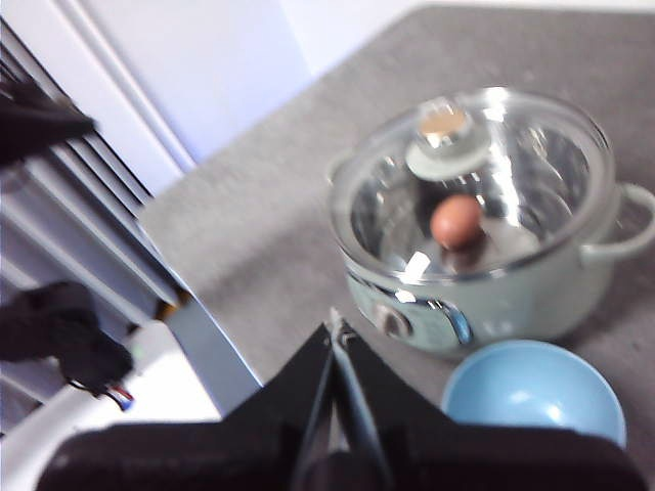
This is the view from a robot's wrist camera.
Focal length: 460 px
Q: Which way, right or left, should the robot turn its wrist to bring the sky-blue plate @ (532, 400) to the middle of the picture?
A: right
Q: Would cropping away the right half of this picture keep the brown egg @ (456, 220) in view?
A: no
Q: From which side should air be blown at the sky-blue plate @ (532, 400) to move it toward the photo's middle, left or right?
A: right
